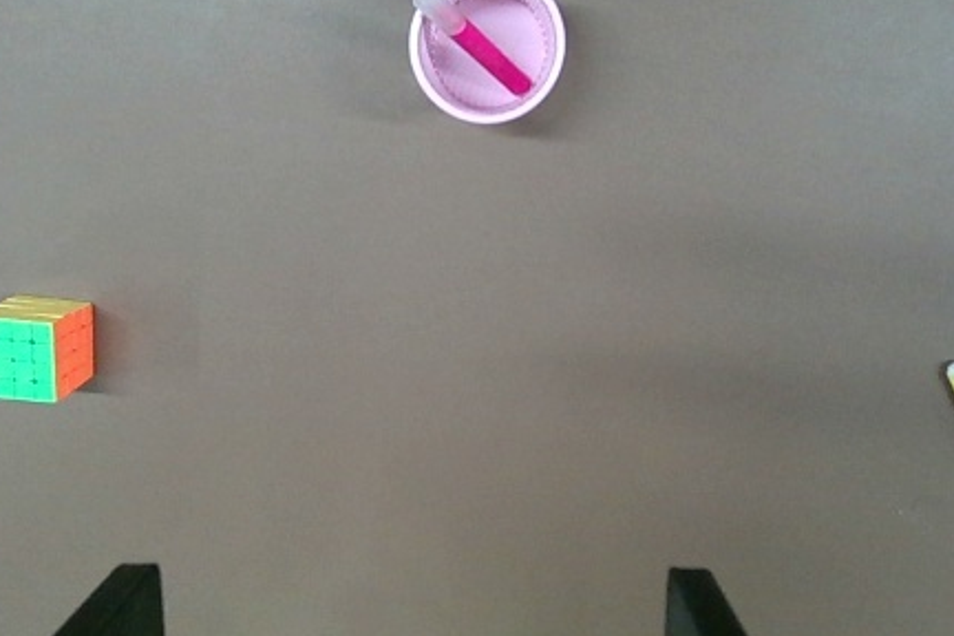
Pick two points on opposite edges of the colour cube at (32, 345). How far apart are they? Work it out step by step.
True size: about 7.6 cm
Edges: (32, 297), (32, 400)
Apparent size = 400 - 297 = 103 px
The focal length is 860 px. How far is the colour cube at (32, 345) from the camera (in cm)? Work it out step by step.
Distance from the camera = focal length * true size / apparent size = 860 * 7.6 / 103 = 63.5 cm
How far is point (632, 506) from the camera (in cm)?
65.4
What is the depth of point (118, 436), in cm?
66.0
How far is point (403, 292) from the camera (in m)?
0.622
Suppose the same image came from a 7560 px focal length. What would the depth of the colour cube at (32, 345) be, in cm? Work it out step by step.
Distance from the camera = focal length * true size / apparent size = 7560 * 7.6 / 103 = 557.8 cm
